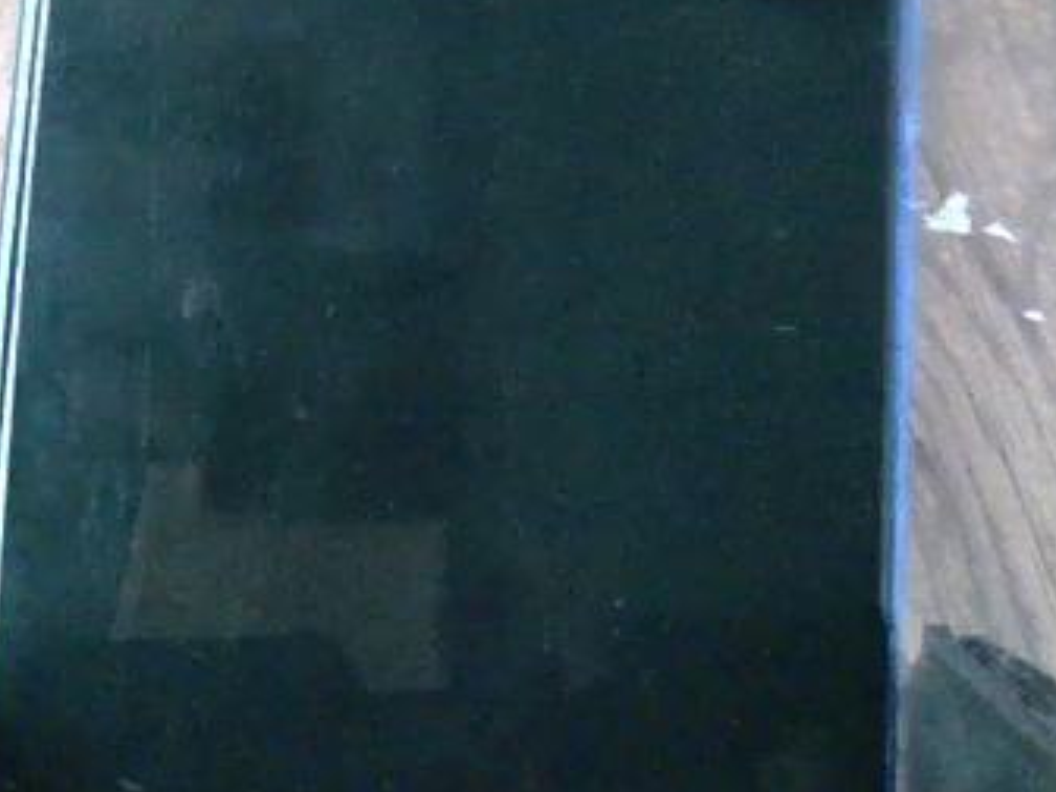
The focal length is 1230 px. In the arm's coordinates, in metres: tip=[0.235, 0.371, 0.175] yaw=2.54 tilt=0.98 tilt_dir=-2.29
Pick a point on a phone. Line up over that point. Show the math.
Phone: at (435, 598)
Spot straight below the gripper: (432, 709)
Offset right in the picture ≈ -0.001 m
Offset up in the picture ≈ 0.007 m
Picture right, in the arm's axes = (cos(yaw), sin(yaw)) = (cos(2.54), sin(2.54)) = (-0.824, 0.566)
Picture up, in the arm's axes = (-sin(yaw), cos(yaw)) = (-0.566, -0.824)
Move = offset right * picture right + offset up * picture up = -0.001 * (-0.824, 0.566) + 0.007 * (-0.566, -0.824) = (-0.003, -0.006) m
New position = tip + move = (0.235, 0.371) + (-0.003, -0.006) = (0.232, 0.365) m
Distance to move = sqrt((-0.003)^2 + (-0.006)^2) = 0.007 m
Lined up before the move (within 0.02 m)? 0.007 < 0.02, so yes
